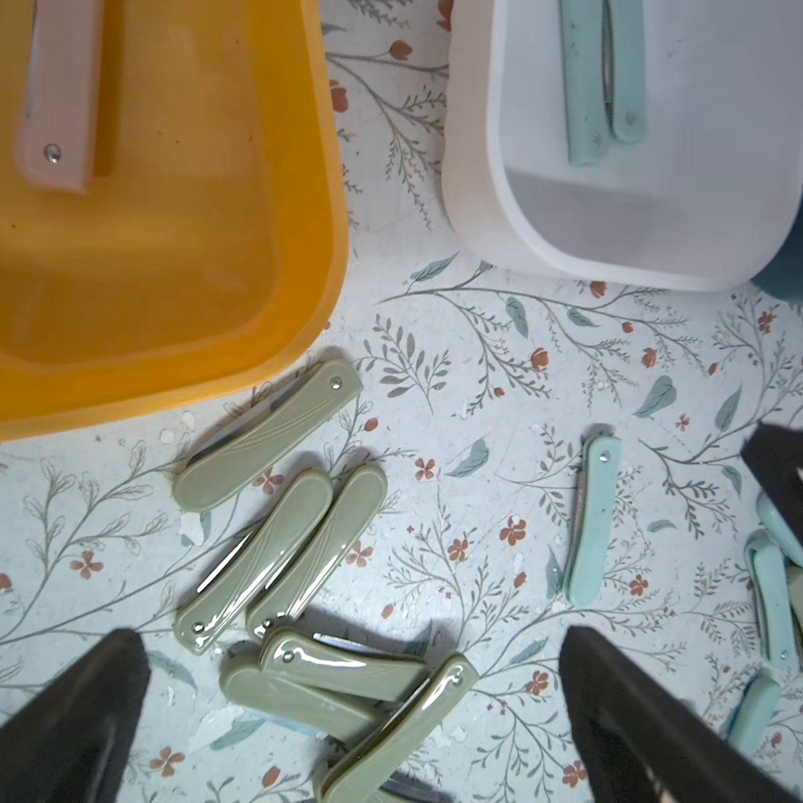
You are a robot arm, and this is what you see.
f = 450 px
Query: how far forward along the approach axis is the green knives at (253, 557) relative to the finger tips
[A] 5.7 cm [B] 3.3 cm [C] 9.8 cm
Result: C
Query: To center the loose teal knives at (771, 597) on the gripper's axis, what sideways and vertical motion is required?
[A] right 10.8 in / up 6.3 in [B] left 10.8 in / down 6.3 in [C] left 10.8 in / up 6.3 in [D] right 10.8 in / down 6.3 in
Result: D
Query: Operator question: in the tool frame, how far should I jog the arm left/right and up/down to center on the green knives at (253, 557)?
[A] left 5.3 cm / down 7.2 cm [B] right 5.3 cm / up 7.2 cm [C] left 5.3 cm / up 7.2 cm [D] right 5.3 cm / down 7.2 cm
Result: A
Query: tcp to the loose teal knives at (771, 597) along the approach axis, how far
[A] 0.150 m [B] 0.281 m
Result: A
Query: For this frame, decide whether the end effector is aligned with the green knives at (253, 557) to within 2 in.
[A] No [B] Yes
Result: A
